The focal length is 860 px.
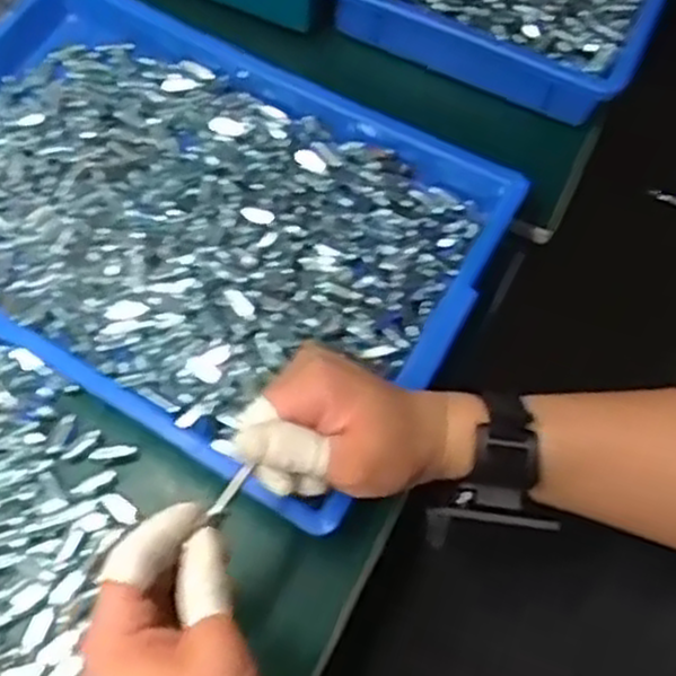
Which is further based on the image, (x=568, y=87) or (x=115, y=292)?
(x=568, y=87)

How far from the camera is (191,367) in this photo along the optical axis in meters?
0.553

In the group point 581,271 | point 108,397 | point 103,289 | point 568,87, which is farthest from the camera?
point 581,271

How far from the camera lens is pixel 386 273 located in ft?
2.009

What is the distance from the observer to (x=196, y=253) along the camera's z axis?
23.30 inches

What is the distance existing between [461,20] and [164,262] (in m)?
0.301

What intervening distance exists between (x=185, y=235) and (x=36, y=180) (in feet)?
0.412

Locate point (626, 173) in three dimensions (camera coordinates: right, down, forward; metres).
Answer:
(0.484, -0.280, 1.481)

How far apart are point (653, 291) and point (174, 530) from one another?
118.9 centimetres

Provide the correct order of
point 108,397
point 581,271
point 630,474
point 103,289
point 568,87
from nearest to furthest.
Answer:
point 630,474, point 108,397, point 103,289, point 568,87, point 581,271

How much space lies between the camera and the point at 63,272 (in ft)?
1.925

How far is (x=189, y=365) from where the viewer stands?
21.86 inches

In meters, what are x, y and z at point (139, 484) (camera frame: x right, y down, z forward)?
(-0.129, 0.094, 0.553)

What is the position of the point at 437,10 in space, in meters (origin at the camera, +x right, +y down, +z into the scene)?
(0.079, -0.260, 0.673)

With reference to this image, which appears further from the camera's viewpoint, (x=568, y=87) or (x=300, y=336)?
(x=568, y=87)

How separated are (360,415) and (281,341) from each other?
0.132 metres

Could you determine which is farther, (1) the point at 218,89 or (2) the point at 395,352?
(1) the point at 218,89

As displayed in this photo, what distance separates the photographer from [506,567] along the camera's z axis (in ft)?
1.769

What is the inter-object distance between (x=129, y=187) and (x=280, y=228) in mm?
116

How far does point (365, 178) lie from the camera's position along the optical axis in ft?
2.090

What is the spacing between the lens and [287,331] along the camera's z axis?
57.3 cm

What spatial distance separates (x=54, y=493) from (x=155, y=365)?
0.336ft

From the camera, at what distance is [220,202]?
2.010 feet
